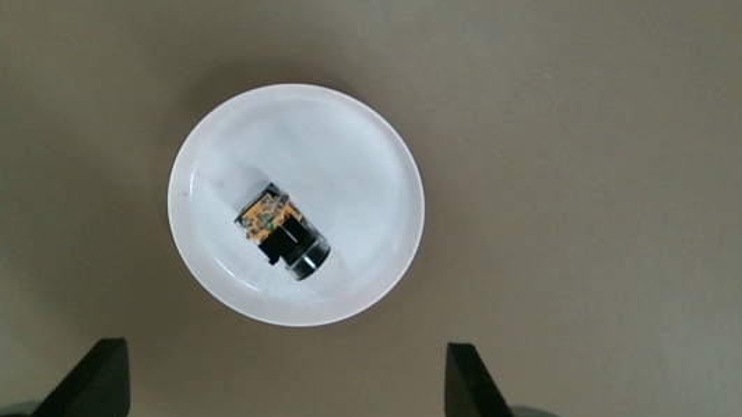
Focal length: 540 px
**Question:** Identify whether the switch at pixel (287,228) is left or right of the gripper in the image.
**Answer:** The switch at pixel (287,228)? left.

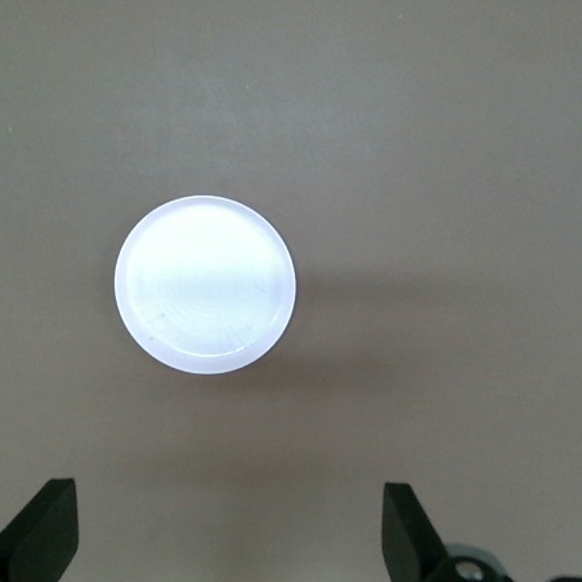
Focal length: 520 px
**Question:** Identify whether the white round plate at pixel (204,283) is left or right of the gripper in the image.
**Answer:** The white round plate at pixel (204,283)? left.

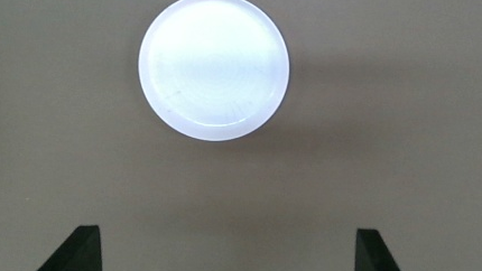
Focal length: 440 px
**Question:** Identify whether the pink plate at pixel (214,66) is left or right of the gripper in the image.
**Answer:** The pink plate at pixel (214,66)? left.

